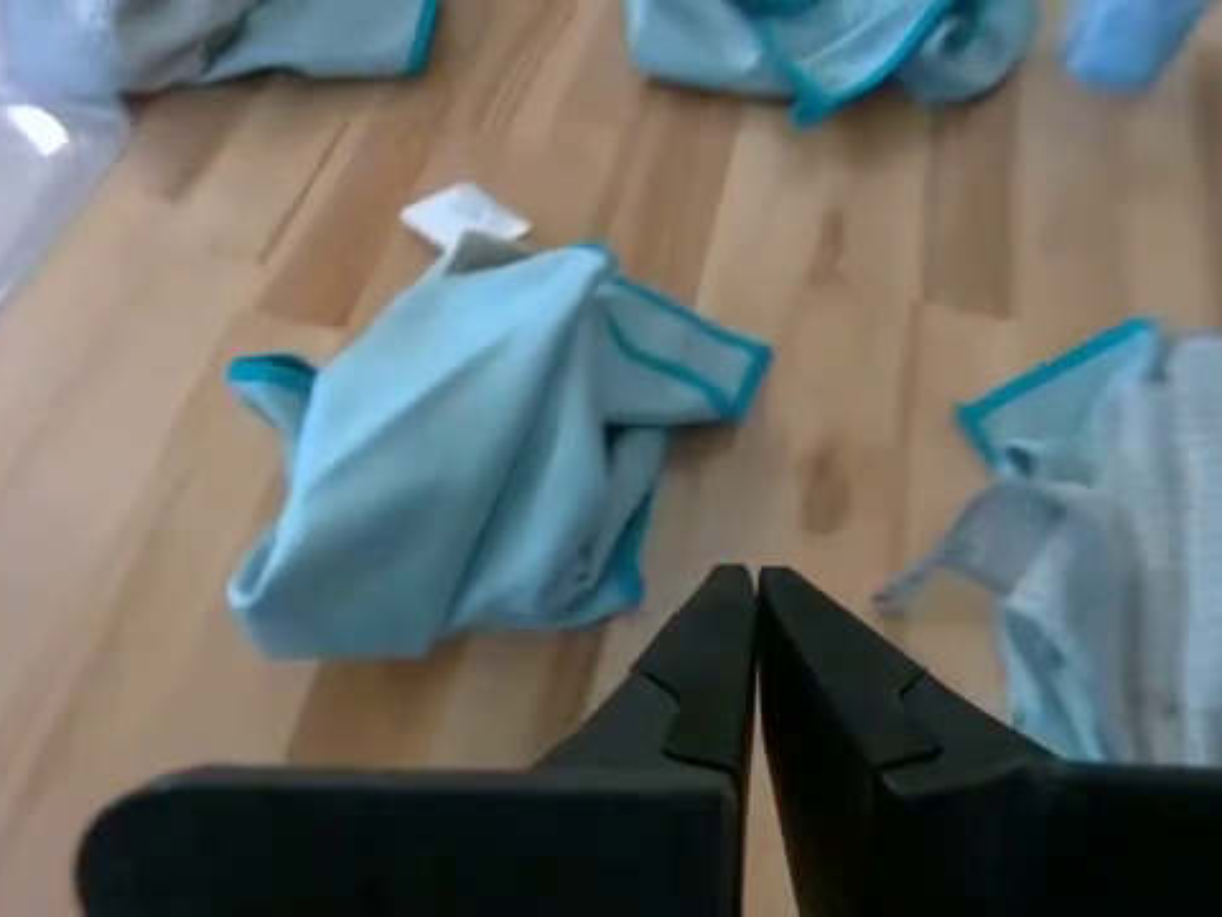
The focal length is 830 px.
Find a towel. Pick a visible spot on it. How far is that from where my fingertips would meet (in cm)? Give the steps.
Where the fingertips would meet: pixel (762, 610), depth ~ 11.0 cm
Towel: pixel (95, 49), depth ~ 33.9 cm
Ahead = object depth - fingertip depth = 33.9 - 11.0 = 22.9 cm
Right of the fingertips ~ -25.6 cm
Down from the fingertips ~ -19.2 cm
Distance = sqrt(ahead**2 + right**2 + down**2) = sqrt(22.9**2 + (-25.6)**2 + (-19.2)**2) = 39.3 cm
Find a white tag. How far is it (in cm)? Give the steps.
Location: (451, 205)
Edge pixels: (404, 223), (505, 208)
Size in the image = sqrt((505 - 404)**2 + (223 - 208)**2) = 102 px
Real size ~ 4.3 cm
Distance from the camera = focal length * real size / size in the image = 830 * 4.3 / 102 = 35.0 cm
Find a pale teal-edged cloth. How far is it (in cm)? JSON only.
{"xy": [479, 429], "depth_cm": 24.4}
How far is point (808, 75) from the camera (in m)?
0.382
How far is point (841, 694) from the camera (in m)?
0.070
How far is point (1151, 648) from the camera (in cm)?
24.7
